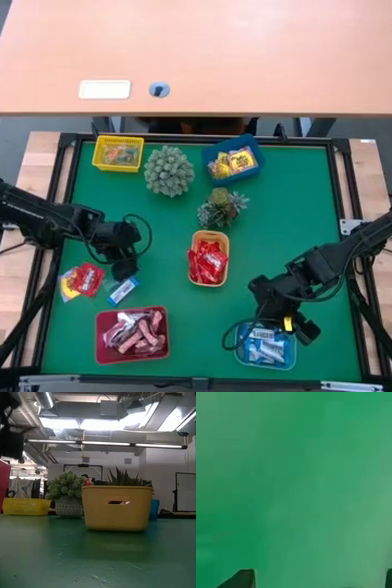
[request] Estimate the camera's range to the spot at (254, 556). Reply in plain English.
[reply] The spot at (254, 556) lies at roughly 0.149 m from the camera.
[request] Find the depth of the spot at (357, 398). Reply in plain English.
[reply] From the lens, the spot at (357, 398) is about 0.175 m away.
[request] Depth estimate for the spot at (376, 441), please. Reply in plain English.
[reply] The scene depth at the spot at (376, 441) is 0.179 m.
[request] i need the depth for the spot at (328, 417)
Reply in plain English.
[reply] The picture puts the spot at (328, 417) at a depth of 0.168 m.
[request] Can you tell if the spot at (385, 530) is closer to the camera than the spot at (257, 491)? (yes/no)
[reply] no
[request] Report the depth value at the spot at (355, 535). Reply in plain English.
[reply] The spot at (355, 535) lies at roughly 0.172 m from the camera.
